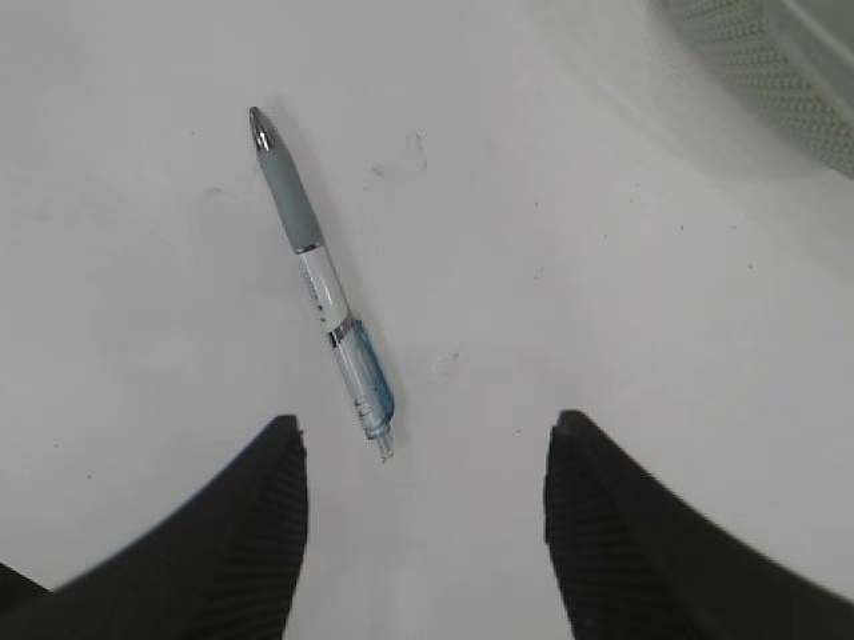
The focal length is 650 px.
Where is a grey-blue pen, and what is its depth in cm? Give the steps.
Pixel: (360, 367)
Endpoints: (256, 108), (393, 451)
Size in pixels = √((393 - 256)² + (451 - 108)²) = 369 px
True size ≈ 15.0 cm
Depth = focal length · true size / size in pixels = 650 · 15.0 / 369 = 26.4 cm
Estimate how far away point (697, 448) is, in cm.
29.1
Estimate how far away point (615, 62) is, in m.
0.252
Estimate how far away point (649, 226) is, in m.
0.267
